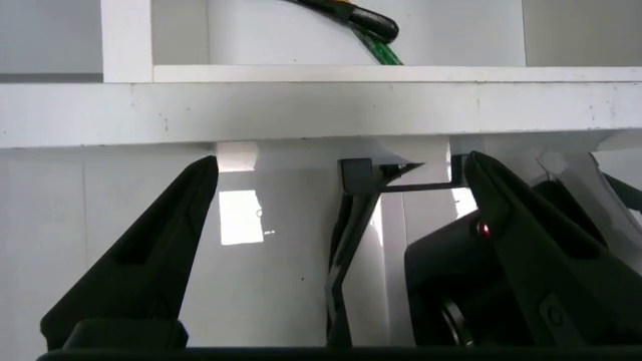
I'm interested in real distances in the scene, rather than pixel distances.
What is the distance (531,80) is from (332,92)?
74mm

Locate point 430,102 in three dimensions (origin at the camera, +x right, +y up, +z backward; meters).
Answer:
(0.039, 0.029, -0.112)

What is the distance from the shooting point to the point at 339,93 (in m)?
0.11

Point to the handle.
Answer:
(350, 231)

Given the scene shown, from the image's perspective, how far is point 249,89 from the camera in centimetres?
10.5

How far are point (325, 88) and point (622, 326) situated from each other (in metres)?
0.09

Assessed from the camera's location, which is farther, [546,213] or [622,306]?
[546,213]

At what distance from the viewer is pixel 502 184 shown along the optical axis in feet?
0.34

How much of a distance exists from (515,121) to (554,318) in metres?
0.07

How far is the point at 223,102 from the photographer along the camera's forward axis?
10.4 centimetres

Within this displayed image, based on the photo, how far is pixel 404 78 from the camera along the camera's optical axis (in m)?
0.11

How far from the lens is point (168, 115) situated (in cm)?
10.3

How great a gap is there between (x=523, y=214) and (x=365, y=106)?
2.24 inches

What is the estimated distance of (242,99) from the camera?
0.10m

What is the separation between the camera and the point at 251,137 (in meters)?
0.10

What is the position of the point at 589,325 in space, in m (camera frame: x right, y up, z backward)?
(0.060, -0.030, -0.071)

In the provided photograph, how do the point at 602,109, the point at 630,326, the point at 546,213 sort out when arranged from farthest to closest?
the point at 602,109 → the point at 546,213 → the point at 630,326

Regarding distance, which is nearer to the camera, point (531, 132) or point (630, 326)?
point (630, 326)
